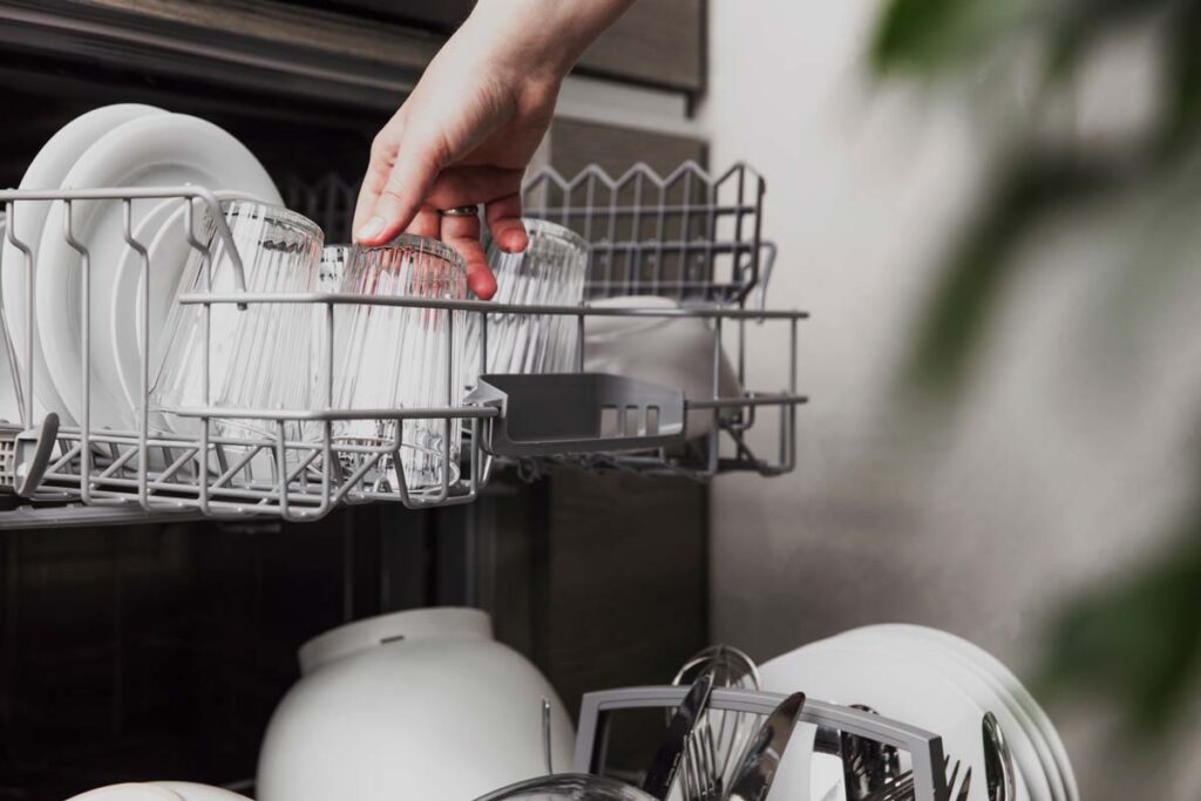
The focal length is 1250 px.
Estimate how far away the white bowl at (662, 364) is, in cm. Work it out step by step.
Opposite edges: (589, 301), (735, 398)
Real size ≈ 10.7 cm
Size in pixels = √((735 - 589)² + (398 - 301)²) = 175 px
Distance = focal length × real size / size in pixels = 1250 × 10.7 / 175 = 76.4 cm
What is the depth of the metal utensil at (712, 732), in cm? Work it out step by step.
Opposite edges: (714, 644), (719, 796)
Real size ≈ 8.9 cm
Size in pixels = √((719 - 714)² + (796 - 644)²) = 152 px
Distance = focal length × real size / size in pixels = 1250 × 8.9 / 152 = 73.2 cm
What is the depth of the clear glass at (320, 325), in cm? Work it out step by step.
Opposite edges: (337, 243), (320, 409)
Real size ≈ 7.4 cm
Size in pixels = √((337 - 320)² + (409 - 243)²) = 167 px
Distance = focal length × real size / size in pixels = 1250 × 7.4 / 167 = 55.4 cm
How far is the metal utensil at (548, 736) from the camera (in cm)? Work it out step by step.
Opposite edges: (545, 699), (548, 775)
Real size ≈ 4.3 cm
Size in pixels = √((548 - 545)² + (775 - 699)²) = 76 px
Distance = focal length × real size / size in pixels = 1250 × 4.3 / 76 = 70.7 cm
